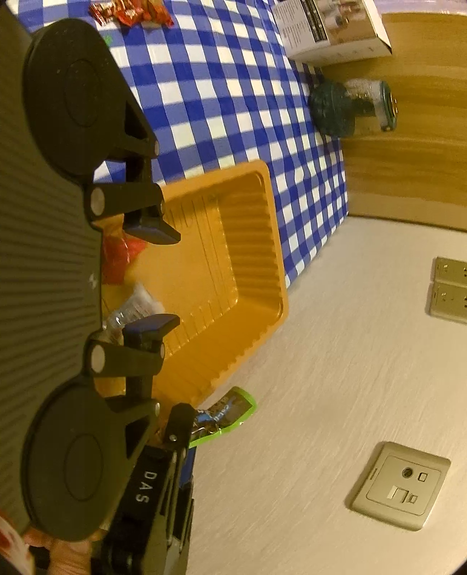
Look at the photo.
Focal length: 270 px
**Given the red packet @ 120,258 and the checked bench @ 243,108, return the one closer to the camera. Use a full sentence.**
Between the red packet @ 120,258 and the checked bench @ 243,108, the one that comes first in depth is the red packet.

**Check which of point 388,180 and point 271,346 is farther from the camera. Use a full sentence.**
Comparing point 271,346 and point 388,180, the more distant object is point 388,180.

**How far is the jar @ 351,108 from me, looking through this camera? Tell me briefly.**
The jar @ 351,108 lies at roughly 381 millimeters from the camera.

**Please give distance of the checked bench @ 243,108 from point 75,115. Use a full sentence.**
The 3D distance between the checked bench @ 243,108 and point 75,115 comes to 339 millimeters.

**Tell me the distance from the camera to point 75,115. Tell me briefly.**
Measured from the camera, point 75,115 is 45 millimeters away.

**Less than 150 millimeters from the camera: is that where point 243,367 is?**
no

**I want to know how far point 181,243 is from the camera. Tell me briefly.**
Point 181,243 appears at a camera distance of 289 millimeters.

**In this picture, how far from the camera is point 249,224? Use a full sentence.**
Seen from the camera, point 249,224 lies at a depth of 310 millimeters.

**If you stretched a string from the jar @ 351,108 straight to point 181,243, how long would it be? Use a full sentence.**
The actual distance between the jar @ 351,108 and point 181,243 is close to 388 millimeters.

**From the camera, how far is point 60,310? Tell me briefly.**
Along the camera's viewing axis, point 60,310 is 48 millimeters out.

